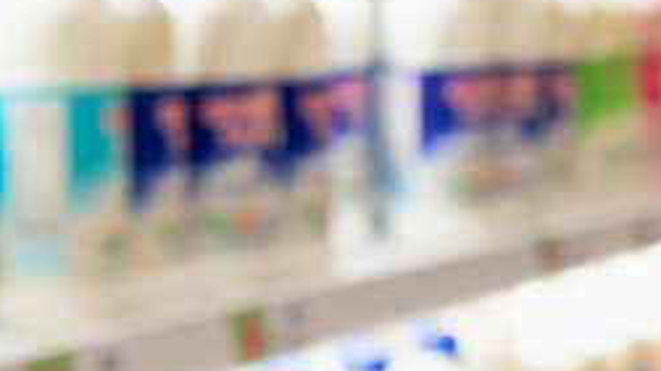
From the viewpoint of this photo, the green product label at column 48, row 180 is 112.6 centimeters away.
